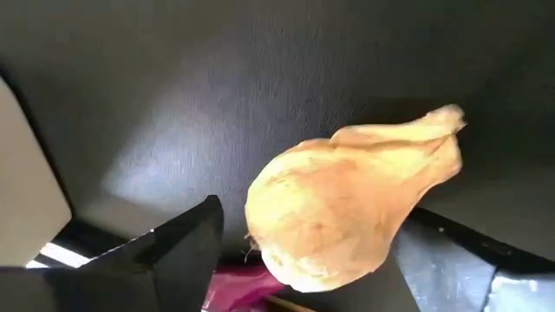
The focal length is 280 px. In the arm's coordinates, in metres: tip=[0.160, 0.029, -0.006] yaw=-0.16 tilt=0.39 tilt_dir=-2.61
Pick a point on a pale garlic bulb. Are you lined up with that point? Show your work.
Pale garlic bulb: pixel (347, 217)
Spot straight below the gripper: (306, 207)
Gap right in the picture ≈ 0.015 m
Gap up in the picture ≈ 0.020 m (measured in the arm's xy plane; from this camera angle, the point appears below the landing spot)
Picture right, in the arm's axes = (cos(yaw), sin(yaw)) = (cos(-0.16), sin(-0.16)) = (0.987, -0.159)
Picture up, in the arm's axes = (-sin(yaw), cos(yaw)) = (0.159, 0.987)
Move = gap right × picture right + gap up × picture up = 0.015 × (0.987, -0.159) + 0.020 × (0.159, 0.987) = (0.018, 0.017) m
Goal = tip + move = (0.160, 0.029) + (0.018, 0.017) = (0.178, 0.046) m
Length of the move = √(0.018² + 0.017²) = 0.025 m
Lined up (within 0.02 m)? 0.025 ≥ 0.02, so no
